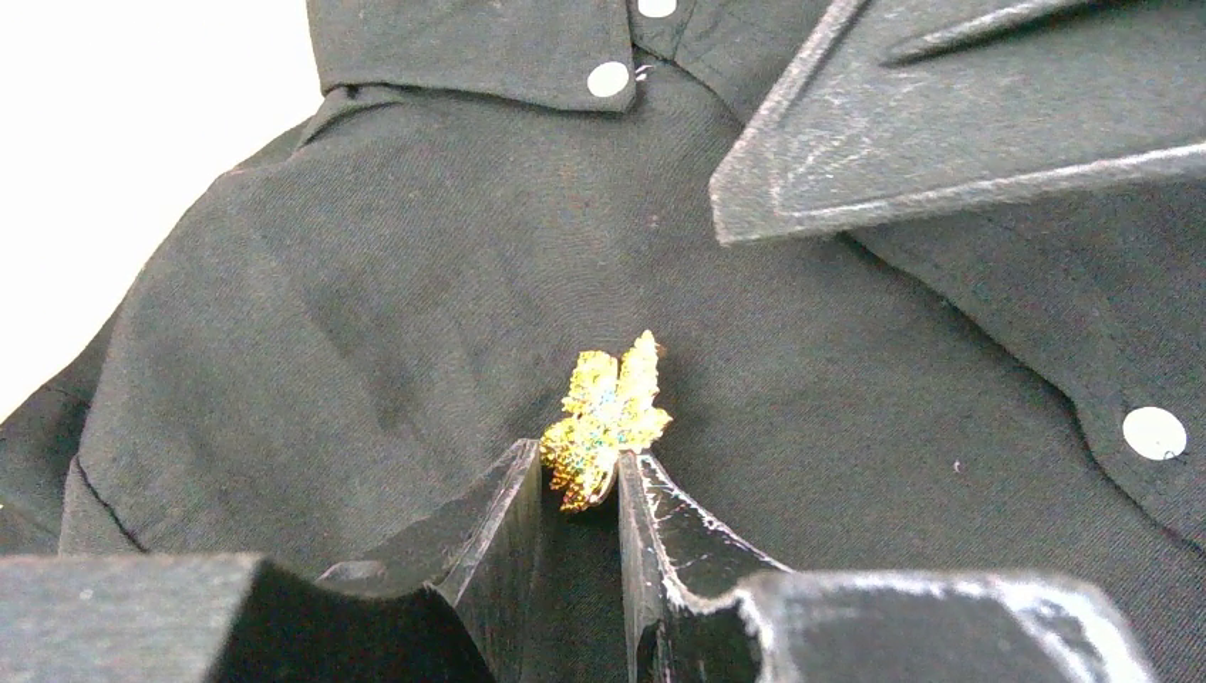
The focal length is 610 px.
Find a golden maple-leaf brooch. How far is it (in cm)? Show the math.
Pixel: (613, 423)
Edges: (553, 470), (658, 351)
Span in the image = sqrt((658 - 553)**2 + (470 - 351)**2) = 159 px
Real span ~ 3.6 cm
Depth = focal length * real span / span in the image = 610 * 3.6 / 159 = 13.8 cm
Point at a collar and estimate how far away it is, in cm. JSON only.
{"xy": [525, 50], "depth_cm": 17.8}
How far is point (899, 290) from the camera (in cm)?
14.4
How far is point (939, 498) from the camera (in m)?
0.131
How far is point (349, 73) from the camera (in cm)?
18.2
